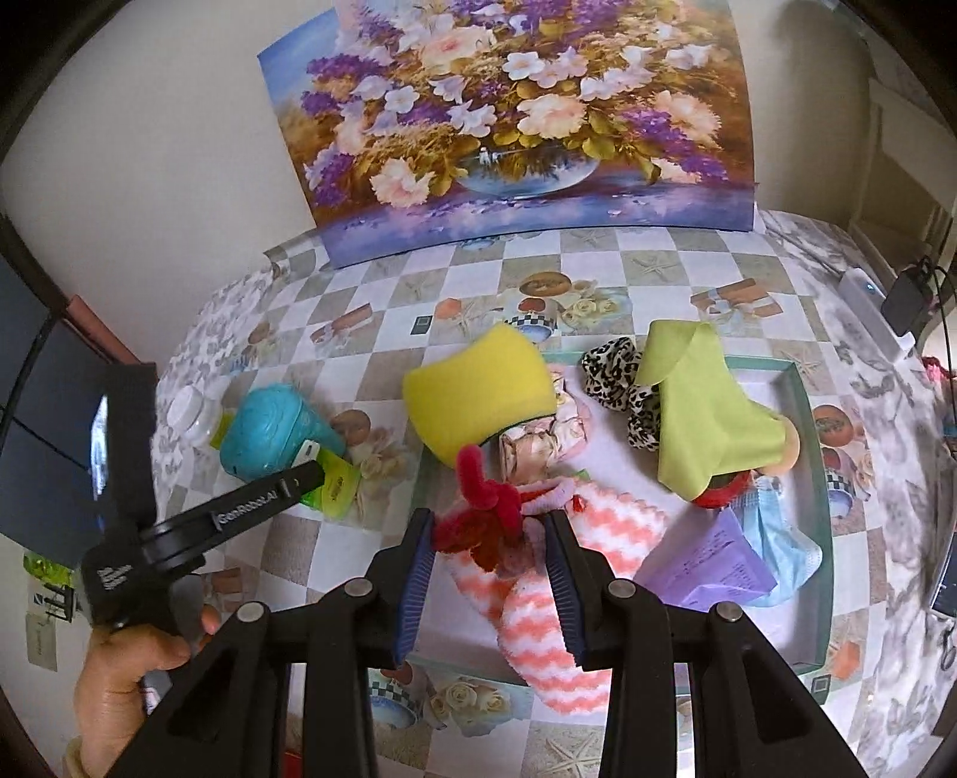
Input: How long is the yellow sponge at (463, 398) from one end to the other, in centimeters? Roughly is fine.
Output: I'd put the yellow sponge at (463, 398) at 10 cm.
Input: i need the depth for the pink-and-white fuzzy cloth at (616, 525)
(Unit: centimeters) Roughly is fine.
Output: 16 cm, roughly.
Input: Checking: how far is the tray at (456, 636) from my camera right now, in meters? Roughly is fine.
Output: About 0.22 m.
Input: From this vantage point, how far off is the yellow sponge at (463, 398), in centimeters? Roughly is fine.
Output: Maybe 24 cm.
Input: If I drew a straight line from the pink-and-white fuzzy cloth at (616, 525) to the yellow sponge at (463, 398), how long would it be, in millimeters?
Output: Around 128 mm.
